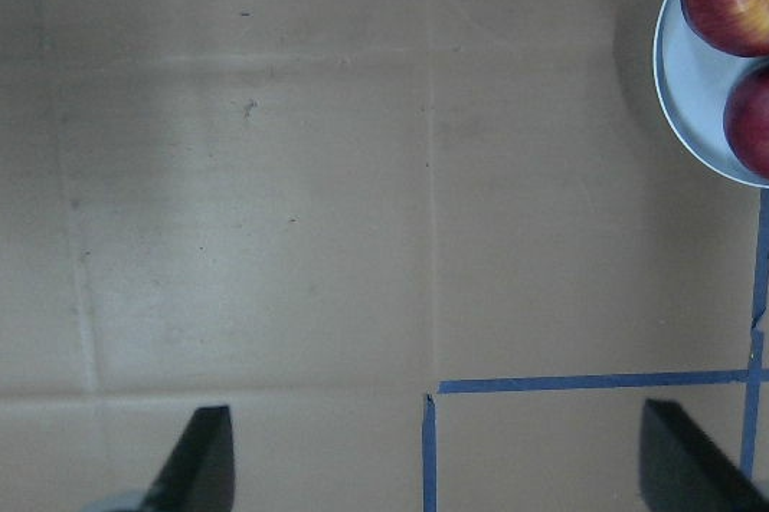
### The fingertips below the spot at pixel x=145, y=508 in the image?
no

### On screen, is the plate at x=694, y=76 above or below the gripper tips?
above

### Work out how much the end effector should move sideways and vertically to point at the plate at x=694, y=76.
right: 19.0 centimeters, up: 9.3 centimeters

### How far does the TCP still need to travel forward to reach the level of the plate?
28.8 centimeters

